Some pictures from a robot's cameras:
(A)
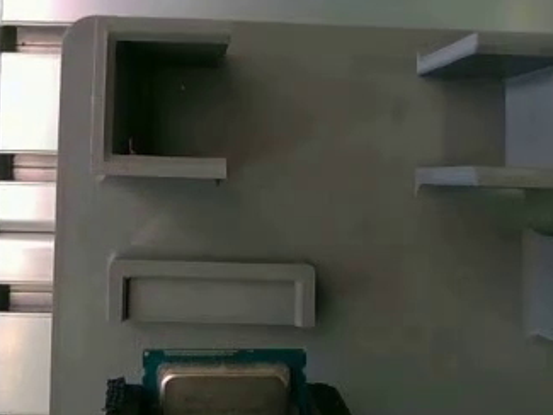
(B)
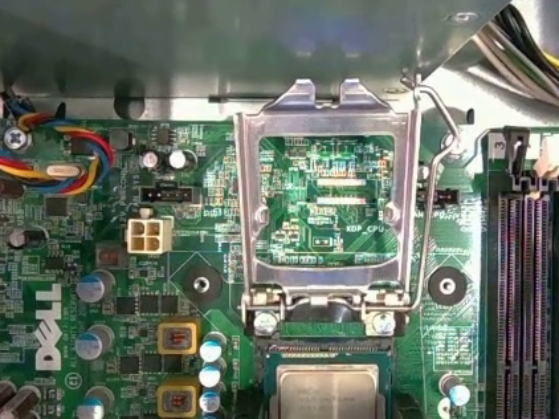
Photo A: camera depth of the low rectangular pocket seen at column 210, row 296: 19.2 centimeters.
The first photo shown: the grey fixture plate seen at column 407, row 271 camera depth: 21.1 centimeters.
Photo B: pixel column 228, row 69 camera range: 13.2 centimeters.
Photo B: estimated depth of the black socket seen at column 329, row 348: 15.4 centimeters.
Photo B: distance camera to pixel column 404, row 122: 13.5 centimeters.
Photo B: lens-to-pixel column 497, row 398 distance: 15.6 centimeters.
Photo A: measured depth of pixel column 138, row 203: 19.7 centimeters.
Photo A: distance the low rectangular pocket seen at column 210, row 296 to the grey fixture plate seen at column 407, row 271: 6.1 centimeters.
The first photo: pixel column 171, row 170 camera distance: 16.0 centimeters.
